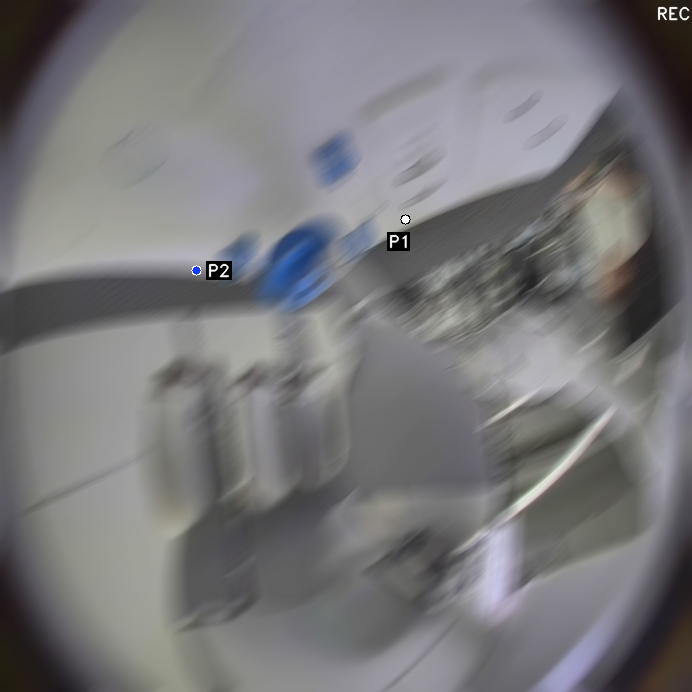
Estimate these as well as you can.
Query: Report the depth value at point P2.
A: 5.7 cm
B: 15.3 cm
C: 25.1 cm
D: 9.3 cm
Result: B
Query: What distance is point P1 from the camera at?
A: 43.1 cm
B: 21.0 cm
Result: B
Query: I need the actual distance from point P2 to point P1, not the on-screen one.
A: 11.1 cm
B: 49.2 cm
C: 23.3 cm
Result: C
